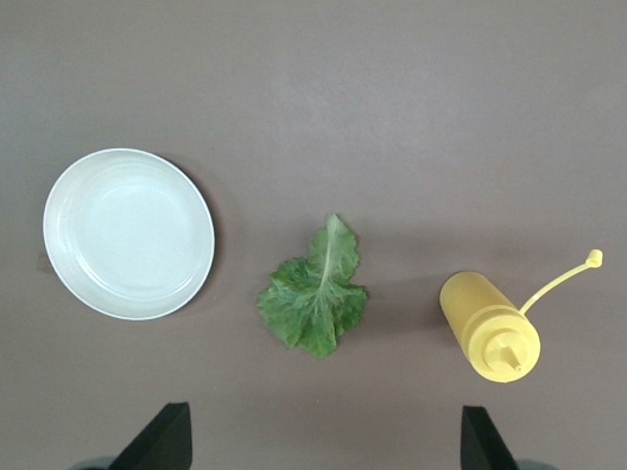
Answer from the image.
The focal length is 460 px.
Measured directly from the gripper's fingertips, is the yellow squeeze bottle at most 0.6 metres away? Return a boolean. True
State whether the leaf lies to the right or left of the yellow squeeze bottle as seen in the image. Left
